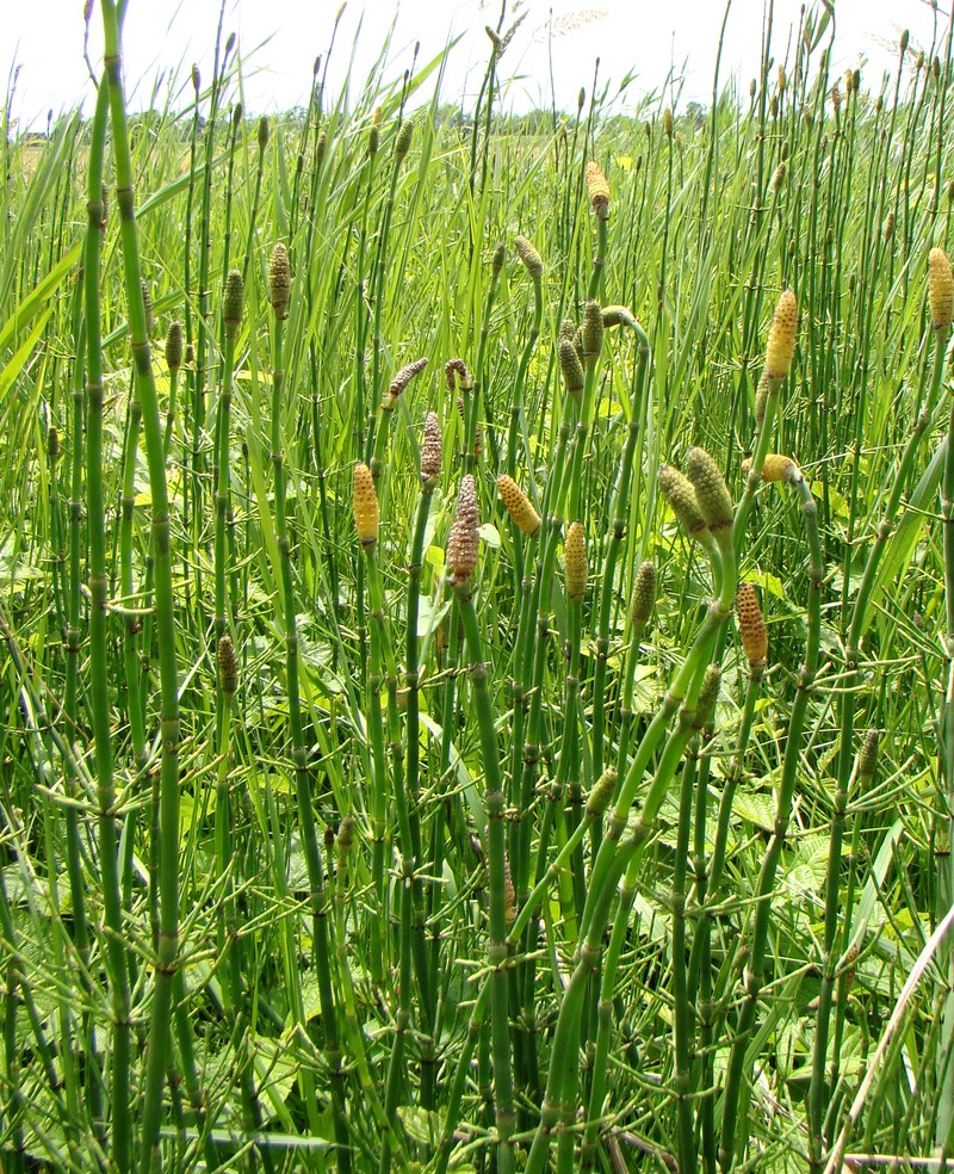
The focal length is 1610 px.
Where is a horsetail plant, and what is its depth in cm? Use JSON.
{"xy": [298, 735], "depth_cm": 50.1}
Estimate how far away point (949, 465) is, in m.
0.478
